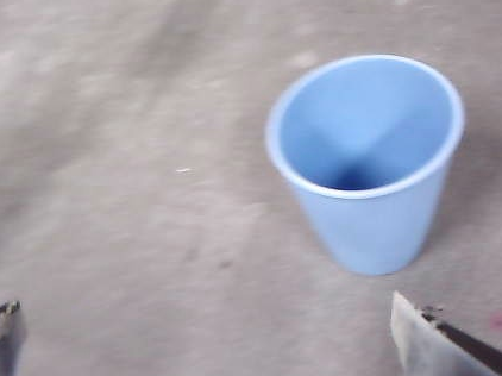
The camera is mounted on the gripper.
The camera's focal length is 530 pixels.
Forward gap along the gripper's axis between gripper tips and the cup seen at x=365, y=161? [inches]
7.5 in.
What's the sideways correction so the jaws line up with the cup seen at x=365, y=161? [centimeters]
9.0 cm right.
